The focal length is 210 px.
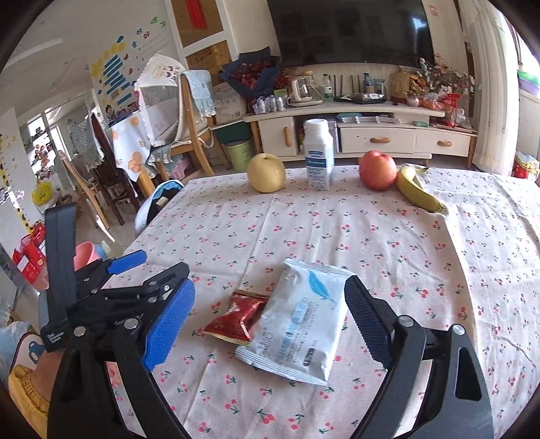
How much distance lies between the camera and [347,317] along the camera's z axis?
19.9cm

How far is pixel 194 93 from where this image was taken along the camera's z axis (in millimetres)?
1077

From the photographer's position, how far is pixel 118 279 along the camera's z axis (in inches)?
12.27

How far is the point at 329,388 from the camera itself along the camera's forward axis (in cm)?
14.4

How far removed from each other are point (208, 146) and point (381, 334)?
161.0cm

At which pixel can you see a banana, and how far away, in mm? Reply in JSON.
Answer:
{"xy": [418, 192], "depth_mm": 291}

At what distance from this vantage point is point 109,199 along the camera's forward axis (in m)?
1.345

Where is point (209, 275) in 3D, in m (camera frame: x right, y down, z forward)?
(-0.090, 0.075, 0.289)

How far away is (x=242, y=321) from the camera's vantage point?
19.1 cm

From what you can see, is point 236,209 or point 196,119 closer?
point 236,209

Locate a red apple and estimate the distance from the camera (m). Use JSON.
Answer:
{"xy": [378, 169], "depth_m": 0.335}

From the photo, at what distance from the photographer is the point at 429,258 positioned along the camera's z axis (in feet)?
0.728

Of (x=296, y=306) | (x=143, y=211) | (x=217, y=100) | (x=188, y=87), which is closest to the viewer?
(x=296, y=306)

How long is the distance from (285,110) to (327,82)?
1.368 ft

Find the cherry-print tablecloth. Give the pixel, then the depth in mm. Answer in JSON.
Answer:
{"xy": [337, 229], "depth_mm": 306}

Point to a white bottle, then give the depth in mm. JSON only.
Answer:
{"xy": [319, 153], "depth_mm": 352}

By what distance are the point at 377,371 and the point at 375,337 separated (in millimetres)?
133

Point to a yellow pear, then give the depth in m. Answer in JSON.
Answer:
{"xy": [266, 172], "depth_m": 0.393}

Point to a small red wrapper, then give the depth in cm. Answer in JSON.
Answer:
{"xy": [236, 315], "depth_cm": 19.6}

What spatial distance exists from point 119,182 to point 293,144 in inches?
51.12

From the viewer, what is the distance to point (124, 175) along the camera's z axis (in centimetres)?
118.2

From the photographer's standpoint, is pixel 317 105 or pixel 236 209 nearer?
pixel 236 209

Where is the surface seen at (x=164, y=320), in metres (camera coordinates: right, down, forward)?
(-0.046, 0.042, 0.074)
